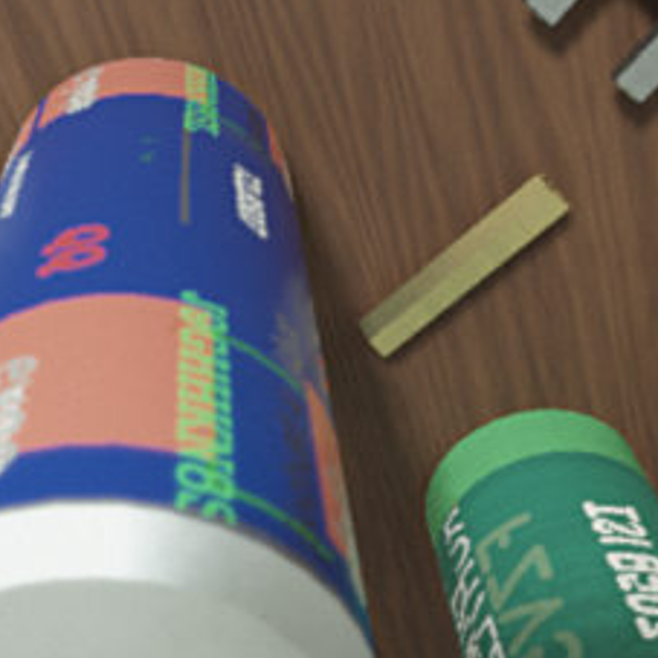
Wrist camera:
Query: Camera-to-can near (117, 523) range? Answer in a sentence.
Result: From the lens, the can near (117, 523) is about 0.093 m away.
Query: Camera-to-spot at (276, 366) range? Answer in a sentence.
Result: From the lens, the spot at (276, 366) is about 0.127 m away.
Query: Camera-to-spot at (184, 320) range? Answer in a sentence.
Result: From the lens, the spot at (184, 320) is about 0.123 m away.
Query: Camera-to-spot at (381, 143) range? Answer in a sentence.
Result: From the lens, the spot at (381, 143) is about 0.219 m away.
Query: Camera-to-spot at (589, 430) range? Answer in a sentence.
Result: From the lens, the spot at (589, 430) is about 0.249 m away.
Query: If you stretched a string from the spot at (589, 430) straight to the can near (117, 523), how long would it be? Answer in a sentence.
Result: The can near (117, 523) lies at a distance from the spot at (589, 430) of about 0.173 m.
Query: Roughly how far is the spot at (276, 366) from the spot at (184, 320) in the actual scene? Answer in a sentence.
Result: The distance from the spot at (276, 366) to the spot at (184, 320) is 0.012 m.
